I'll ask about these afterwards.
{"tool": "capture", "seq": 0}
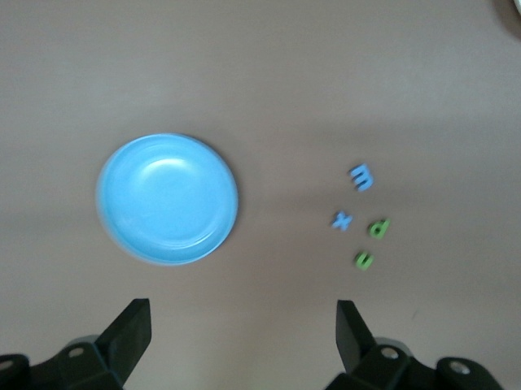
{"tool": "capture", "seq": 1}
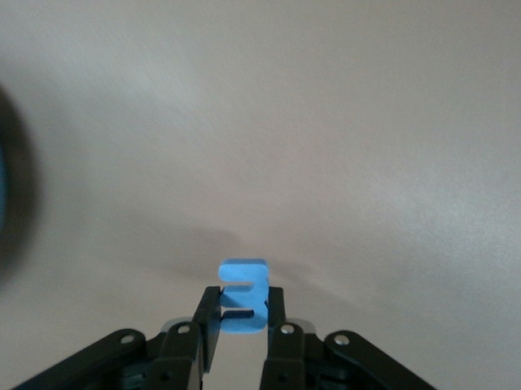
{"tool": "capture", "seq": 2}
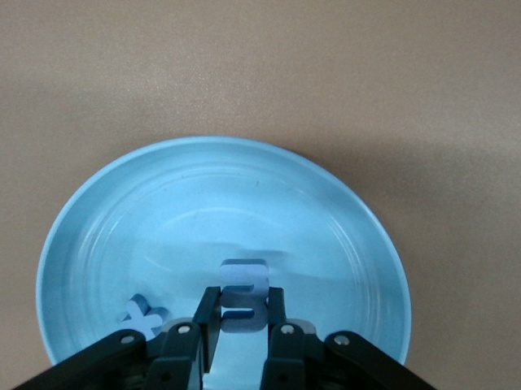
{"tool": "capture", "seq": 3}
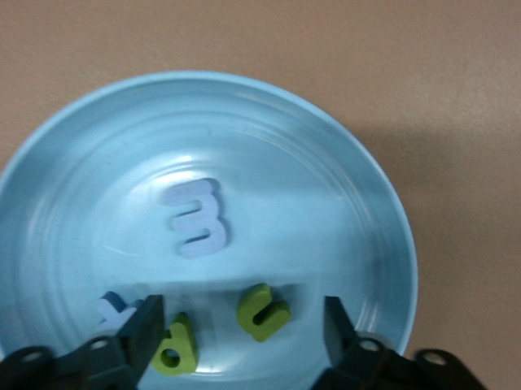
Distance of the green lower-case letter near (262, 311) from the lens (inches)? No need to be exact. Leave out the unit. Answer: 7
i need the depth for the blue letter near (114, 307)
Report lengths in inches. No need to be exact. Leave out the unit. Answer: 6
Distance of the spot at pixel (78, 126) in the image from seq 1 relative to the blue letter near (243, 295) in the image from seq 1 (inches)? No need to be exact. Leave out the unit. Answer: 6
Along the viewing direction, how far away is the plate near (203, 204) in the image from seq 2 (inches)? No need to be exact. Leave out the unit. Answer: 7
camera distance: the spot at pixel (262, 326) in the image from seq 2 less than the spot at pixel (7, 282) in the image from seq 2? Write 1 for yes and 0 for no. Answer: 1
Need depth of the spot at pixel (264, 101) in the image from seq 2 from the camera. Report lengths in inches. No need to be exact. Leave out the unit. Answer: 7
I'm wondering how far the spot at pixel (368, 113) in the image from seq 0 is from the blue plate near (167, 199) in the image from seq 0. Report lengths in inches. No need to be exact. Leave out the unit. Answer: 13
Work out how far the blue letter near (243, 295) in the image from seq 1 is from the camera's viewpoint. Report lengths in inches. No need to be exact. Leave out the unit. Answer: 6
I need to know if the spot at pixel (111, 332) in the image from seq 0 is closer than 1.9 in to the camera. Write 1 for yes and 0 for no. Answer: 0
